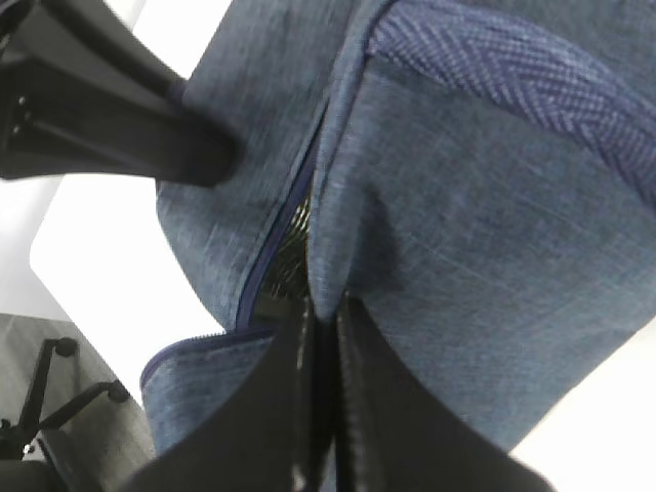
> What distance is the spot at pixel (284, 351) from the camera at?
A: 0.09 m
B: 0.17 m
A: 0.09 m
> By how much does the camera's distance to the spot at pixel (573, 416) exceed its distance to the spot at pixel (294, 446)?
A: 0.11 m
B: 0.34 m
C: 0.19 m
D: 0.59 m
C: 0.19 m
> quick q: the spot at pixel (588, 450) under 0.37 m from the cam?
A: Yes
B: No
A: Yes
> Could you estimate how far the spot at pixel (43, 295) is from the camera?
A: 1.42 m
B: 0.99 m
C: 0.69 m
D: 0.48 m
C: 0.69 m
> Distance of the spot at pixel (274, 421) from camera < 0.04 m?
A: Yes
B: No
B: No
> Tell me the distance from the viewpoint to the spot at pixel (304, 313).
A: 0.11 m
B: 0.06 m
A: 0.11 m
